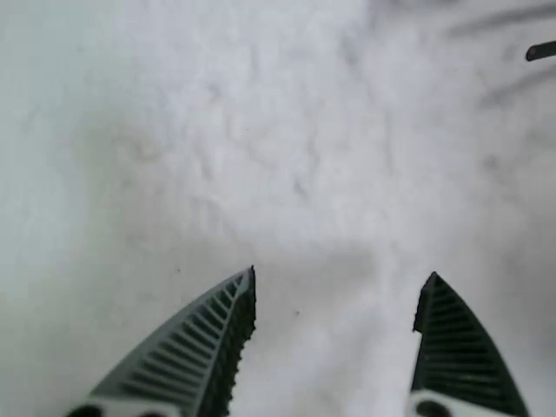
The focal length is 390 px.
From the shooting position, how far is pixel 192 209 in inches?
5.85

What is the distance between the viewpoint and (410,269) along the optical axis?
0.133 m

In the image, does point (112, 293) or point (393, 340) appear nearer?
point (393, 340)

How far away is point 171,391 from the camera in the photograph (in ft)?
0.266

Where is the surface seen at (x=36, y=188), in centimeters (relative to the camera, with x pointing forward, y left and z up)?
(16.2, 9.6, 0.6)

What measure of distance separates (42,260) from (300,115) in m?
0.118

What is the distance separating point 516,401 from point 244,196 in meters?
0.098

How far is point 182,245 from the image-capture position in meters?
0.149

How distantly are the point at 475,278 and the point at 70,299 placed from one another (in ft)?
0.489

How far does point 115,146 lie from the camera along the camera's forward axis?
156 mm

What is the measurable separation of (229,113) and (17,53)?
0.097 metres

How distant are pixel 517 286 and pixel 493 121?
0.054 meters

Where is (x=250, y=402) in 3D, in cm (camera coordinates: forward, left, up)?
(14.1, 0.7, -7.1)

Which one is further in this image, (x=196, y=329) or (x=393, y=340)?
(x=393, y=340)

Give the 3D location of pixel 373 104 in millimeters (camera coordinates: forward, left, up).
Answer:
(137, -35, 34)

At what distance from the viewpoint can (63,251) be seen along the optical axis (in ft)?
0.521

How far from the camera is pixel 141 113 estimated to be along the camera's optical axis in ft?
0.505

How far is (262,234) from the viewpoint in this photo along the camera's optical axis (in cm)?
14.3

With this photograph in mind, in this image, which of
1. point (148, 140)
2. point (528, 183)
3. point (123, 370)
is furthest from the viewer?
point (148, 140)

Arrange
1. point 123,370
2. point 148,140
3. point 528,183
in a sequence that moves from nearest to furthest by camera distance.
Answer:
1. point 123,370
2. point 528,183
3. point 148,140

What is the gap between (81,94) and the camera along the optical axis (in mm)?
159

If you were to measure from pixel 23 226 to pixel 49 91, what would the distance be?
56mm

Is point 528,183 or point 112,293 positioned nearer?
point 528,183
